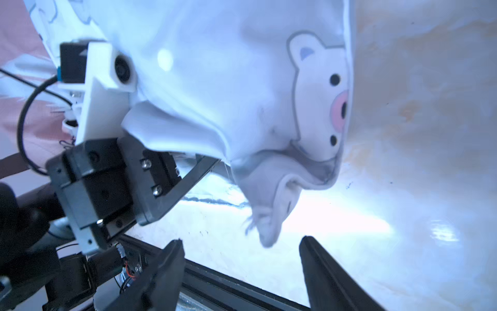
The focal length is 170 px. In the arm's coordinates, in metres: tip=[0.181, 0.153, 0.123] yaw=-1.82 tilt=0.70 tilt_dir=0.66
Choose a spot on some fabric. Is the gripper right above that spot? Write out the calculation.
Fabric: pixel (215, 80)
Where the gripper would land: (304, 196)
Gap right in the picture ≈ -0.025 m
Gap up in the picture ≈ 0.091 m
Picture right, in the arm's axes = (cos(yaw), sin(yaw)) = (cos(-1.82), sin(-1.82)) = (-0.247, -0.969)
Picture up, in the arm's axes = (-sin(yaw), cos(yaw)) = (0.969, -0.247)
Move = gap right × picture right + gap up × picture up = -0.025 × (-0.247, -0.969) + 0.091 × (0.969, -0.247) = (0.094, 0.002) m
Target = tip + move = (0.181, 0.153) + (0.094, 0.002) = (0.275, 0.155) m
Length of the move = √(0.094² + 0.002²) = 0.094 m
Lined up (within 0.02 m)? 0.094 ≥ 0.02, so no
